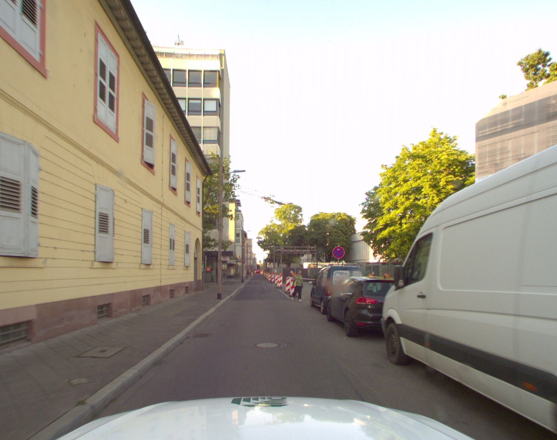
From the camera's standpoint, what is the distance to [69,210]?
752cm

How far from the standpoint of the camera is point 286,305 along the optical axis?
1483cm

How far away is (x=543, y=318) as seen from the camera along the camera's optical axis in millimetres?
2650

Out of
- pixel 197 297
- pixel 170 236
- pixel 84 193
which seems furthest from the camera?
pixel 197 297

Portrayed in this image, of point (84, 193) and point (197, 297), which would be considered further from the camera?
point (197, 297)

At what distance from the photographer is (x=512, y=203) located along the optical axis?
3311 millimetres

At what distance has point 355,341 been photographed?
7.34 meters

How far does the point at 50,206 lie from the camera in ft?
22.3

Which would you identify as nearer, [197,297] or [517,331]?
[517,331]

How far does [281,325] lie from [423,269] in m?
5.47

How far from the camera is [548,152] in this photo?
10.1 ft

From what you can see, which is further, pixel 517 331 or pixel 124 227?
pixel 124 227

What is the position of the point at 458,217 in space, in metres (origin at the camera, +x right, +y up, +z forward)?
(2.08, 0.00, 4.18)

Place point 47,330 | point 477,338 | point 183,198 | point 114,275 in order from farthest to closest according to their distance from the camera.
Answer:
point 183,198 > point 114,275 > point 47,330 > point 477,338

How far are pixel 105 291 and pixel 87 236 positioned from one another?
1740 mm

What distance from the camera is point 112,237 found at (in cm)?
921

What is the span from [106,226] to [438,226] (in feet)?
28.3

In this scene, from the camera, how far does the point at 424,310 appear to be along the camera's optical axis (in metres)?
4.54

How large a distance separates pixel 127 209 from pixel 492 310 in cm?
1040

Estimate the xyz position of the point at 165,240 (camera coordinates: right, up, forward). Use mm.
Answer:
(-5242, -937, 15225)

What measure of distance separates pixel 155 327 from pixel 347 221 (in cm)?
6961

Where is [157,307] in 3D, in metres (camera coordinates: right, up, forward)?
(-4.83, -3.40, 12.70)

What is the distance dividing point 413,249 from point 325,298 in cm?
715
